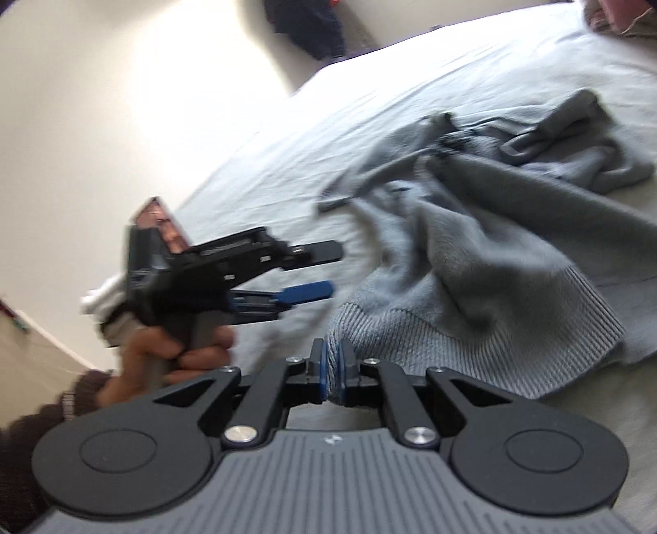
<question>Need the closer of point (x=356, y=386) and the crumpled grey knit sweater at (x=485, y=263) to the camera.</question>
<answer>point (x=356, y=386)</answer>
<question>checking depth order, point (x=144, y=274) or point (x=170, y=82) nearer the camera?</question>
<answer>point (x=144, y=274)</answer>
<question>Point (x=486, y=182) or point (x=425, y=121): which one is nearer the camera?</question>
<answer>point (x=486, y=182)</answer>
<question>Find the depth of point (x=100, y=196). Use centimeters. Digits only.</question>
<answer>119.7</answer>
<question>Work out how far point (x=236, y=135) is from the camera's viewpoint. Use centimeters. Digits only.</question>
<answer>176.1</answer>
